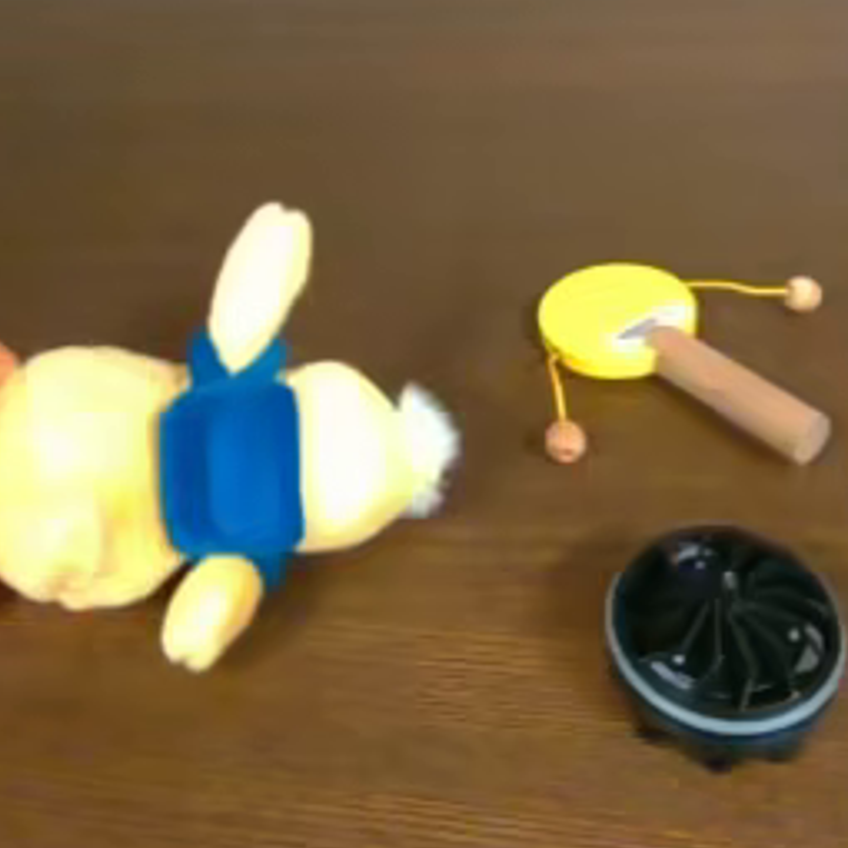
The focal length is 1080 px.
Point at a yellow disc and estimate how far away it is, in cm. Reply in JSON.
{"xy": [606, 297], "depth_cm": 34.9}
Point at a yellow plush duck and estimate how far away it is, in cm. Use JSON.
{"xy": [224, 463], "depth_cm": 26.1}
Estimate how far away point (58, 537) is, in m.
0.25
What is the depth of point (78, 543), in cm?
24.9
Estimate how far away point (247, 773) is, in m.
0.25
